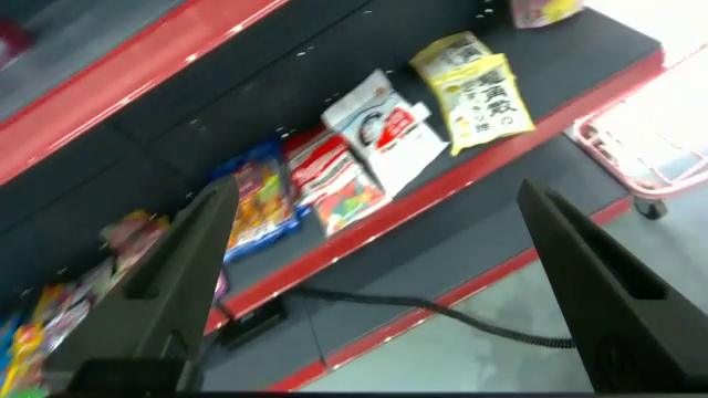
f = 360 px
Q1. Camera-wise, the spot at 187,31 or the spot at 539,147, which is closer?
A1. The spot at 187,31

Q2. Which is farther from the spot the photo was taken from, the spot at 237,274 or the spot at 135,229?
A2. The spot at 135,229

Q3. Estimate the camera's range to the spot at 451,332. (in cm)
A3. About 97.6 centimeters

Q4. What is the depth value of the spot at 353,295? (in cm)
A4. About 99.2 centimeters

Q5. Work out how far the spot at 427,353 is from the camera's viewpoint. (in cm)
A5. About 97.2 centimeters

